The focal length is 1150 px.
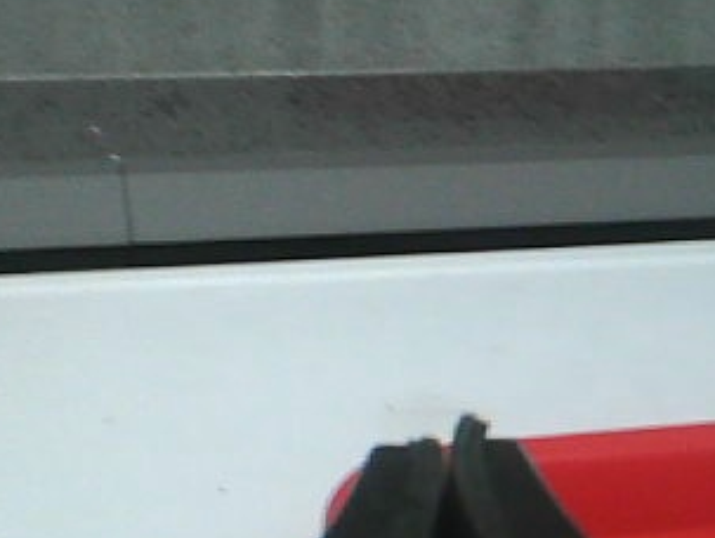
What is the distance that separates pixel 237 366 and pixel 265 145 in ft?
0.35

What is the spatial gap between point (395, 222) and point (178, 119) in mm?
118

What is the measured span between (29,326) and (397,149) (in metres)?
0.18

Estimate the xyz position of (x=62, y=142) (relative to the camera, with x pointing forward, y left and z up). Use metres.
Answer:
(0.529, 0.131, 0.057)

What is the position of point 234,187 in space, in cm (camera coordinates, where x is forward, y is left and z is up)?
(55.3, 5.8, 3.9)

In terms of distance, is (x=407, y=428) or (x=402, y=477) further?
(x=407, y=428)

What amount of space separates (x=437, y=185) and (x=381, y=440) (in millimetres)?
158

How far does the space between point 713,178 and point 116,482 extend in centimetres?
32.2

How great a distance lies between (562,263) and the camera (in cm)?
56.2

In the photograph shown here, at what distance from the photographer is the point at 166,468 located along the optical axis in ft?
1.44

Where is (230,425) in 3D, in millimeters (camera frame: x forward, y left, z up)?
(460, 50, -61)

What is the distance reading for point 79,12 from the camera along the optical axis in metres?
0.59

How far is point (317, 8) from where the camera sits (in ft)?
1.97

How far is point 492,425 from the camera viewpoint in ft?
1.50

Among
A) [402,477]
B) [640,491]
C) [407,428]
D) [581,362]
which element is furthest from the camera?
[581,362]

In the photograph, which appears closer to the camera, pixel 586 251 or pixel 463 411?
pixel 463 411

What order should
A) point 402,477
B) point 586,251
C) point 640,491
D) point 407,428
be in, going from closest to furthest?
point 402,477 < point 640,491 < point 407,428 < point 586,251

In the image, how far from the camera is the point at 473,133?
1.761ft

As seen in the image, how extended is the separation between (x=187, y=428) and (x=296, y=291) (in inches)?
4.23

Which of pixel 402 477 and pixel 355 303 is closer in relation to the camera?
pixel 402 477

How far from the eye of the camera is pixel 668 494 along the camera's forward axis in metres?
0.39

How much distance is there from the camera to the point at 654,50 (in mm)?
543

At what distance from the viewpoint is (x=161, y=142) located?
531 mm
